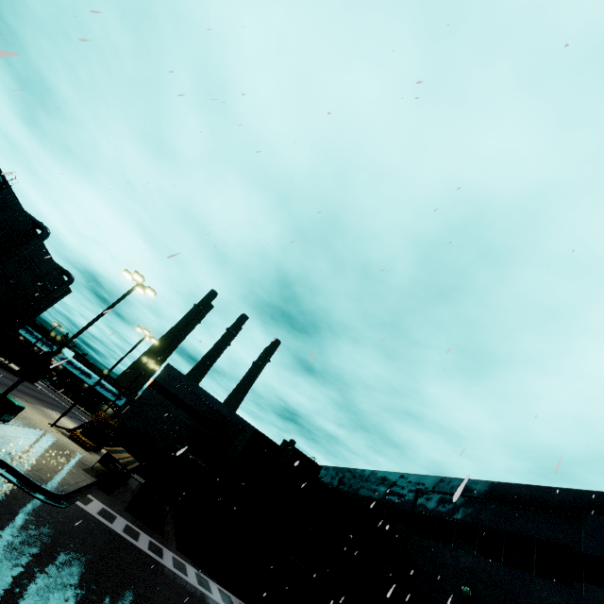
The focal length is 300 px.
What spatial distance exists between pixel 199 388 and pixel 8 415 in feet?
78.4

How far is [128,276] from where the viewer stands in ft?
65.1

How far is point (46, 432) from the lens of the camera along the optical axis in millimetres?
20734

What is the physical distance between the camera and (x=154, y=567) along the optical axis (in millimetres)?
12125

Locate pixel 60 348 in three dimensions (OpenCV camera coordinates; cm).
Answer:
(-1344, 260, 1683)

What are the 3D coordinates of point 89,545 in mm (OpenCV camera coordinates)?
(-7102, 8141, 10078)

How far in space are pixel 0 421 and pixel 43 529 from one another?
976cm

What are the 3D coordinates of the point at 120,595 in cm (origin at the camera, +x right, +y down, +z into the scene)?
(-515, 831, 856)

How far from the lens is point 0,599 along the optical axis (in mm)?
5645

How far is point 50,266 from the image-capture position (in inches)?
1919

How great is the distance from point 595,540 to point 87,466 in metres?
26.5

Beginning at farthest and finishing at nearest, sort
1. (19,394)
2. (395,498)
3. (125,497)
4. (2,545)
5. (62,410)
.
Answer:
1. (62,410)
2. (19,394)
3. (395,498)
4. (125,497)
5. (2,545)

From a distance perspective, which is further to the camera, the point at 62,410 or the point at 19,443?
the point at 62,410

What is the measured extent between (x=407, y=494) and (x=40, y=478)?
70.0ft

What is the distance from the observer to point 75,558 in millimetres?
8766

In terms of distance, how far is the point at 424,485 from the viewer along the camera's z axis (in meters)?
20.8

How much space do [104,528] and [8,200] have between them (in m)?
41.4

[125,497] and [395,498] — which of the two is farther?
[395,498]

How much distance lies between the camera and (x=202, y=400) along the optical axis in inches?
1521

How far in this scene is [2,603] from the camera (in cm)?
559

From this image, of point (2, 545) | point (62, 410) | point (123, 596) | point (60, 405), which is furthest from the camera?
point (60, 405)

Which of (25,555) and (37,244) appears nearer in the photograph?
(25,555)

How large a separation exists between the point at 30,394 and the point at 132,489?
24.0 metres
